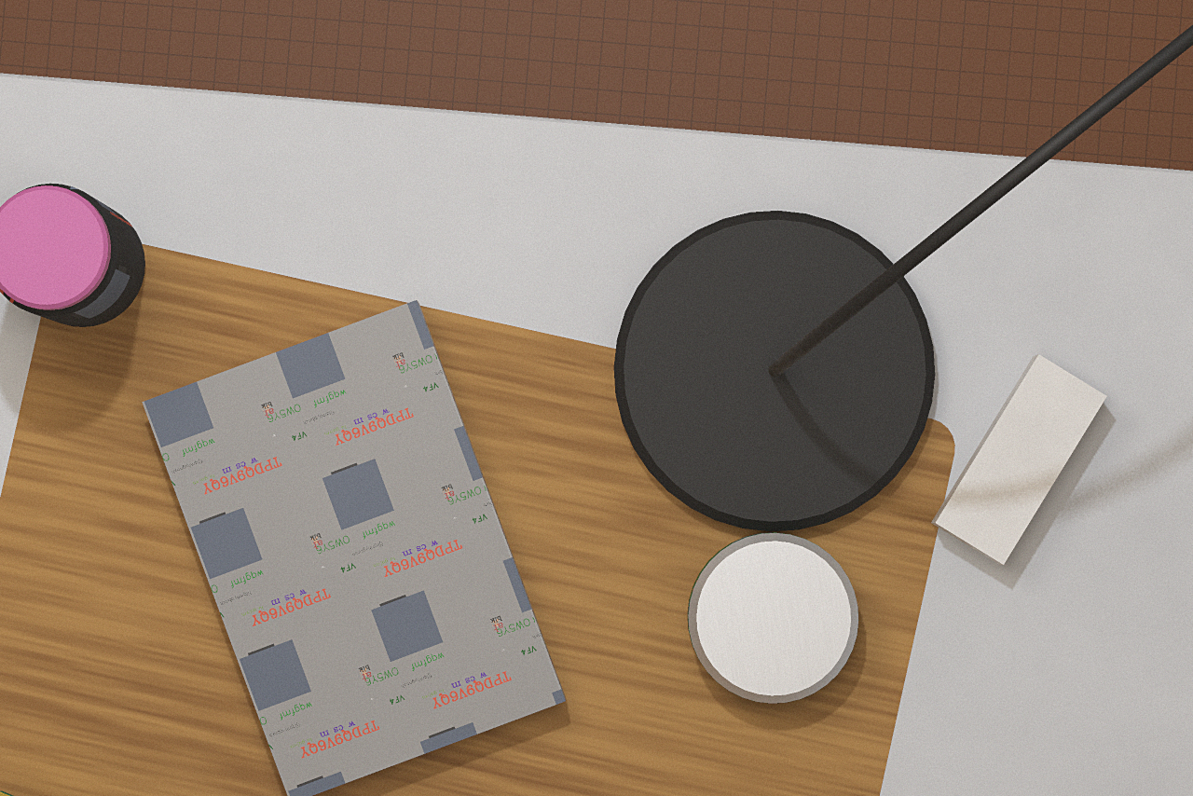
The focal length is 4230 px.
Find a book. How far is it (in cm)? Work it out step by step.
Location: (354, 551)
Opposite edges: (279, 351), (428, 751)
Span in the image = sqrt((428 - 279)**2 + (751 - 351)**2) = 427 px
Real span ~ 21.4 cm
Depth = focal length * real span / span in the image = 4230 * 21.4 / 427 = 212.0 cm
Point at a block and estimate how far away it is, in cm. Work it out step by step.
Location: (1019, 459)
Opposite edges: (966, 544), (1070, 374)
Span in the image = sqrt((1070 - 966)**2 + (544 - 374)**2) = 199 px
Real span ~ 10.0 cm
Depth = focal length * real span / span in the image = 4230 * 10.0 / 199 = 212.6 cm
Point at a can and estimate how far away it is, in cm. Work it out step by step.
Location: (773, 617)
Opposite edges: (696, 579), (848, 656)
Span in the image = sqrt((848 - 696)**2 + (656 - 579)**2) = 170 px
Real span ~ 8.5 cm
Depth = focal length * real span / span in the image = 4230 * 8.5 / 170 = 211.5 cm
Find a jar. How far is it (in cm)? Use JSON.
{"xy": [68, 256], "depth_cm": 200.2}
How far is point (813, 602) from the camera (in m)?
2.11
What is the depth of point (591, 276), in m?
2.15
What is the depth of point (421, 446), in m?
2.12
